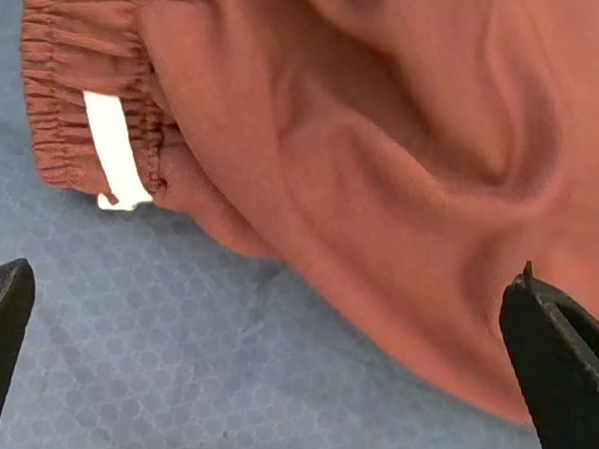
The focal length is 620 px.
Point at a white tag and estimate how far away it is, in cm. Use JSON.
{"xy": [105, 111], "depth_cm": 17.9}
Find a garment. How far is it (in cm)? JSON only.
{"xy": [390, 120], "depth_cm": 19.5}
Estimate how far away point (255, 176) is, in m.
0.18
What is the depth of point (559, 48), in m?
0.20
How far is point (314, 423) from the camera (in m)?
0.23
